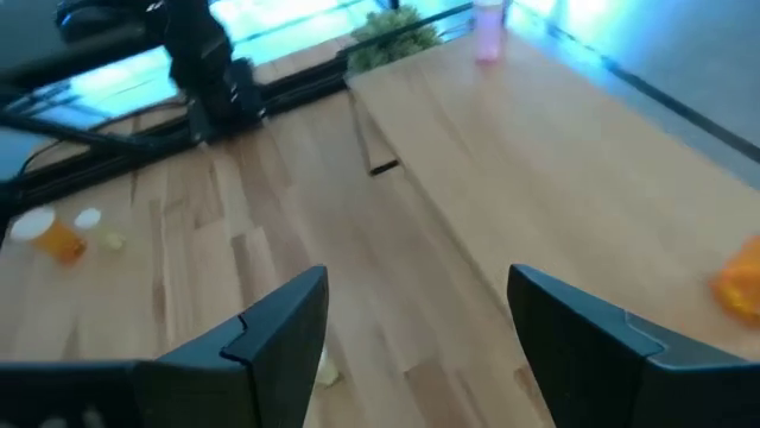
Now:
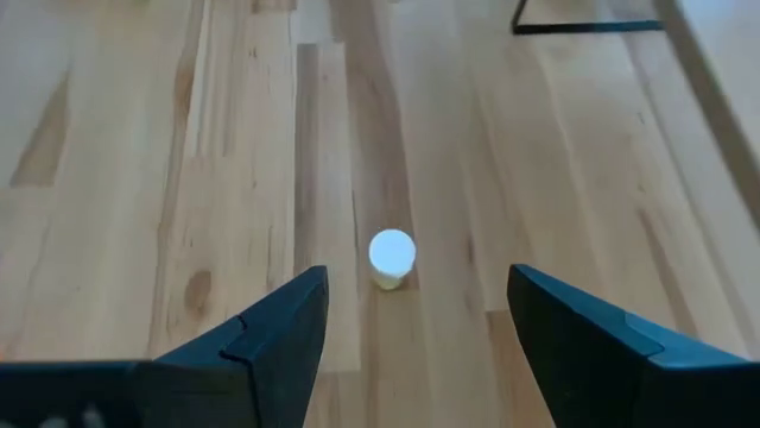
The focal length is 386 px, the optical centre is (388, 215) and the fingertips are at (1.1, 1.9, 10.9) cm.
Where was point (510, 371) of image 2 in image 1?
[432, 410]
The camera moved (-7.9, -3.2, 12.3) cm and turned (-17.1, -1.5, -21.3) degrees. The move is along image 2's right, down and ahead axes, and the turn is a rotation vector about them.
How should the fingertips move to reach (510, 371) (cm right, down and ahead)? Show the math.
In image 1: (432, 410)
Lens distortion: small
Without the rotation = (432, 410) rotated by (17.1, 1.5, 21.3) degrees = (390, 287)
Disparity in x = 390 - 510 = -120 px
Pixels from centre = 390 - 388 = 2 px
Depth = (focal length · move right - pixels from centre · move ahead) / disparity = (386 · (-7.9) - 2 · 12.3) / (-120) = (-3049.4 - 24.6) / (-120) = -3074 / (-120) = 25.6 cm
Right of the camera = (x - centre x) · depth / focal length = (510 - 388) · 25.6 / 386 = 8.1 cm
Down from the camera = (y - centre y) · depth / focal length = (371 - 215) · 25.6 / 386 = 10.3 cm
From the fingertips = (right, down, depth) - fingertips = (8.1, 10.3, 25.6) - (1.1, 1.9, 10.9) = (7.0, 8.4, 14.7) cm
If I closed now, would that point be between the fingertips? no
